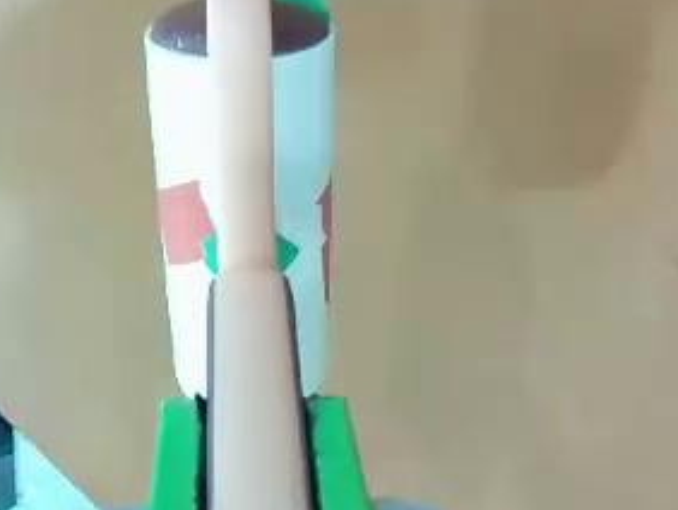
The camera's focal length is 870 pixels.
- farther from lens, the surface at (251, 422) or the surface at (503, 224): the surface at (503, 224)
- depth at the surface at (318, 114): 18.1 cm
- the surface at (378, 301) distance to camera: 36.2 cm
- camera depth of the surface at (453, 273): 33.3 cm
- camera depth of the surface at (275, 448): 13.3 cm
